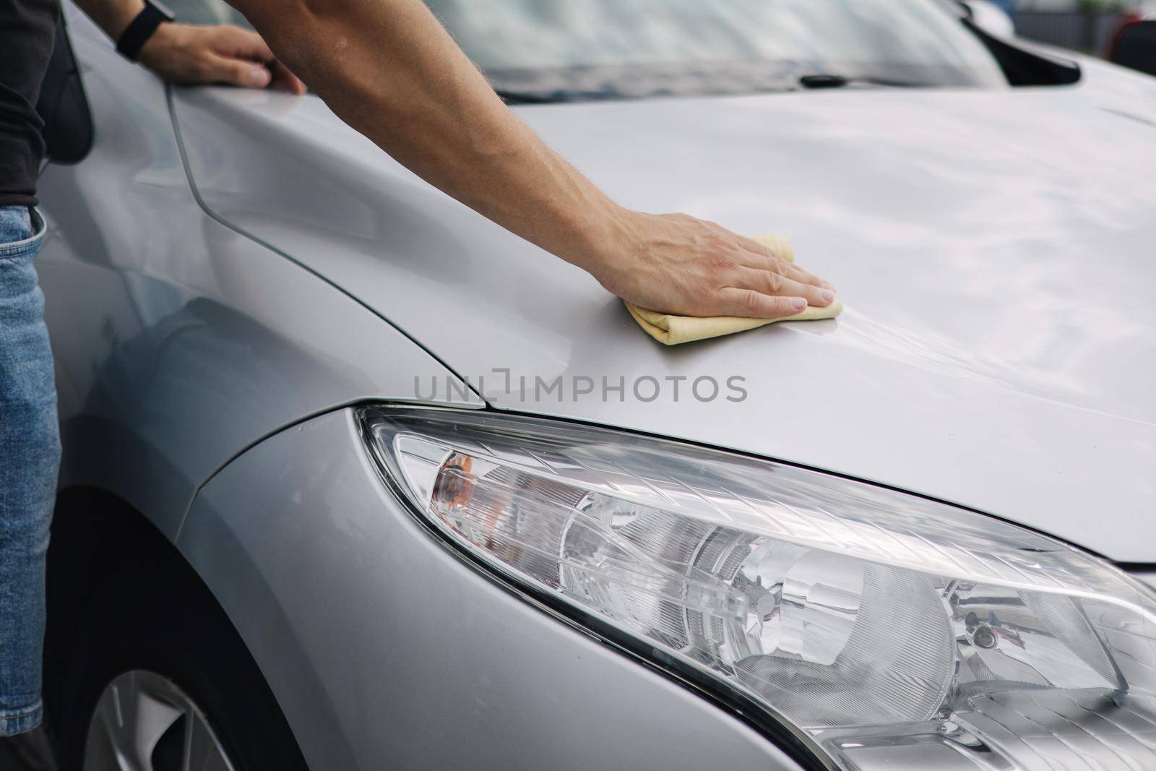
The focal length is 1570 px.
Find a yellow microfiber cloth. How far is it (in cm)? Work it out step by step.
Location: (724, 324)
Opposite edges: (643, 329), (842, 303)
Apparent size = sqrt((842 - 643)**2 + (329 - 303)**2) = 201 px
Actual size ~ 15.5 cm
Depth = focal length * actual size / apparent size = 1570 * 15.5 / 201 = 121.1 cm
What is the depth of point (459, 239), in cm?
128.2
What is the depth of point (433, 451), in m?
1.141
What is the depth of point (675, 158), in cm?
145.4
